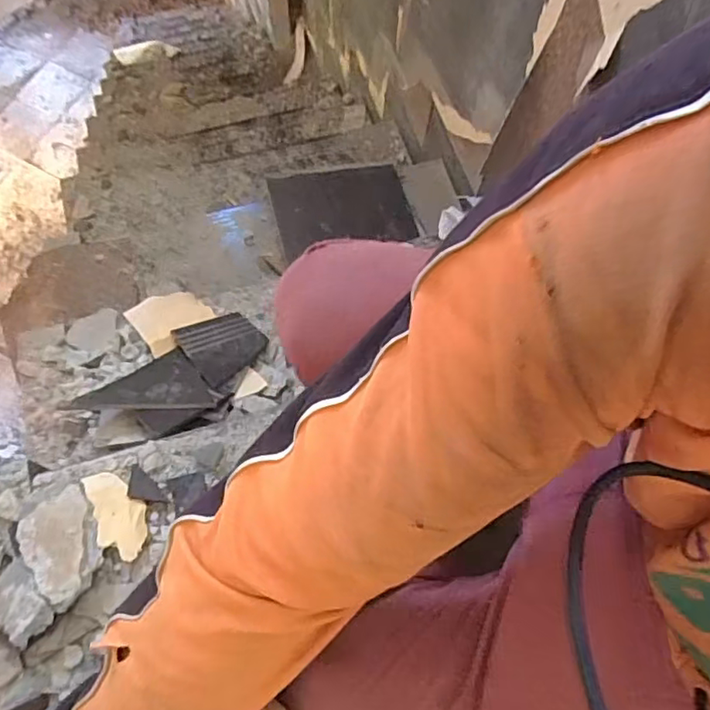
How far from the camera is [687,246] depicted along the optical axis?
15.1cm

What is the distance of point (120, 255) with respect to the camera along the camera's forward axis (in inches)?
47.04

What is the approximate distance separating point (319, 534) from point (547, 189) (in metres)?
0.157

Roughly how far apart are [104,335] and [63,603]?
1.561ft

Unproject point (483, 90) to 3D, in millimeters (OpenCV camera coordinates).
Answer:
(227, -467, 1034)

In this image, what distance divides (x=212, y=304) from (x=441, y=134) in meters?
0.670

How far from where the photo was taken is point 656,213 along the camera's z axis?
6.05 inches

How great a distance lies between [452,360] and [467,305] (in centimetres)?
2.0

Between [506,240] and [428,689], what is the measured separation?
0.273 m

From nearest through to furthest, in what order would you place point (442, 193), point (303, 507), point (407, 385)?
1. point (407, 385)
2. point (303, 507)
3. point (442, 193)

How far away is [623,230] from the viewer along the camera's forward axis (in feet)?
0.521

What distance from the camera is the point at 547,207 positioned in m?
0.171

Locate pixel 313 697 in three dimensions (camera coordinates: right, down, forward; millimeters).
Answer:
(-23, 190, 325)

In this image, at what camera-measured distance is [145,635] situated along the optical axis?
27.6 centimetres

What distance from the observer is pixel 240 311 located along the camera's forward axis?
102.9 centimetres

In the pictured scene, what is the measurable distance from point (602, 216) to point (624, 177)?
1.1cm

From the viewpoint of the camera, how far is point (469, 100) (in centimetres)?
104.7

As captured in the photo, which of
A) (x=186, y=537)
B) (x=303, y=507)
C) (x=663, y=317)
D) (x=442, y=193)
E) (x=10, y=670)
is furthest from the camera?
(x=442, y=193)

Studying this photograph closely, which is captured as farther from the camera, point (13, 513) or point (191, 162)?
point (191, 162)

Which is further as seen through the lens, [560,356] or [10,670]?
[10,670]

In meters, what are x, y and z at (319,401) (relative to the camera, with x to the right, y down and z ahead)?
(-0.015, 0.020, 0.248)

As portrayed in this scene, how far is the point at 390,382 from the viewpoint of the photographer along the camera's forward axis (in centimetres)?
22.5
